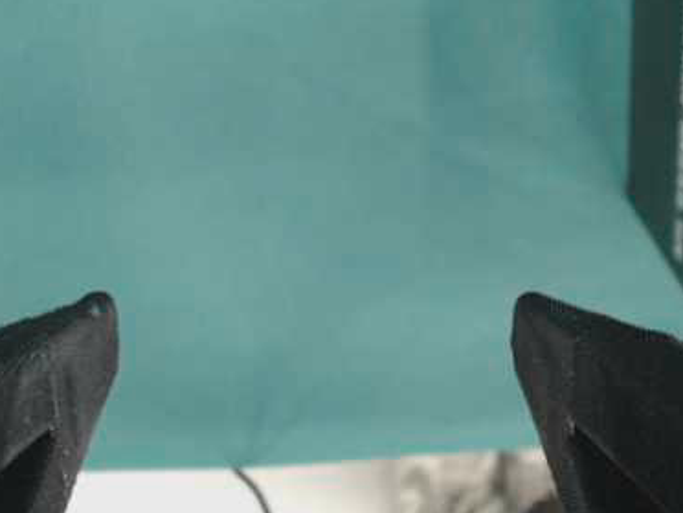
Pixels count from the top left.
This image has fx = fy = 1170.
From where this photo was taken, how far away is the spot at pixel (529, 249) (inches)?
approx. 16.9in
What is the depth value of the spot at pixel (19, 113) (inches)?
approx. 15.2in
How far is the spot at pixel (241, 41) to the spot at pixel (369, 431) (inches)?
approx. 6.6in
